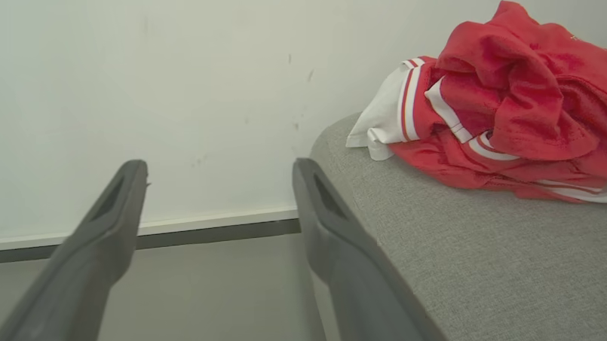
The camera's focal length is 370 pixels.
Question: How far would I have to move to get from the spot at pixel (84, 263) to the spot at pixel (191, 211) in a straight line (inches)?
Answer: Approximately 28.3 inches.

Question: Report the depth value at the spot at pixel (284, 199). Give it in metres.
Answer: Approximately 0.772 metres.

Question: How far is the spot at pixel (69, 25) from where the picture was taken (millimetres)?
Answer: Around 542 millimetres.

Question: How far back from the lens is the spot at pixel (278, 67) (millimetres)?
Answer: Looks like 636 millimetres.

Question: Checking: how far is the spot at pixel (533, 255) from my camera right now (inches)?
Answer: 11.3 inches, roughly.

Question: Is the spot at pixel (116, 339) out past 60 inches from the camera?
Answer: No.

